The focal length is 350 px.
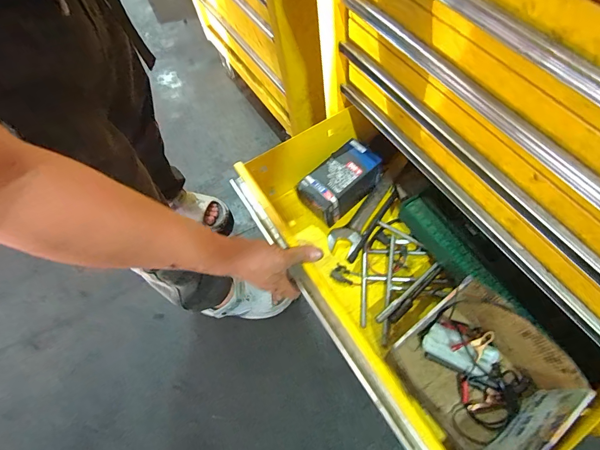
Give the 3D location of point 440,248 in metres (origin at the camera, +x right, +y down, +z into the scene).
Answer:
(0.238, 0.040, 0.576)

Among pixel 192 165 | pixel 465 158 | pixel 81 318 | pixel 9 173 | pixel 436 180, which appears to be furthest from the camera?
pixel 192 165

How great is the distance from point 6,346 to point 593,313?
4.602 feet

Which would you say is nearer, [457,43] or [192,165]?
[457,43]

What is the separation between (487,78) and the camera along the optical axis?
0.350 m

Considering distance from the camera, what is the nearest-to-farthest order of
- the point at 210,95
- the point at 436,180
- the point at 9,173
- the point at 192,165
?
the point at 9,173, the point at 436,180, the point at 192,165, the point at 210,95

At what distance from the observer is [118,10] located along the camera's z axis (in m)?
0.525

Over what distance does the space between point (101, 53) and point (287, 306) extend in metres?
0.725

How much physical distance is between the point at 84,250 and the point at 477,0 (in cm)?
42.1

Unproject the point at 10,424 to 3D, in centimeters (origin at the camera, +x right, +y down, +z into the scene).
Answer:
(-74.7, 52.0, 98.3)

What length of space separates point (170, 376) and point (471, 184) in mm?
925

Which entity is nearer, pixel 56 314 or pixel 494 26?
pixel 494 26

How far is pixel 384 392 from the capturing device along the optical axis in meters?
0.449

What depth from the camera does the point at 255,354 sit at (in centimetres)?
100.3

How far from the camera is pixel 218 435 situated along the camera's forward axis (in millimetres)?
908

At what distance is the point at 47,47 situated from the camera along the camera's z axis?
1.591 feet

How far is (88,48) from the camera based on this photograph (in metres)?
0.537

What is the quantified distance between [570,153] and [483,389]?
1.264 feet

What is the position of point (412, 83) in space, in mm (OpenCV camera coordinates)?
(152, -189, 461)

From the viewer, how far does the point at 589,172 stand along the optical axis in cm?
30.2

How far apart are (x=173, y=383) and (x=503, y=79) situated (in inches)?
40.36

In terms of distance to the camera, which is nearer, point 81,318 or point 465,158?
point 465,158

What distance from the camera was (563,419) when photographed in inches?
15.47
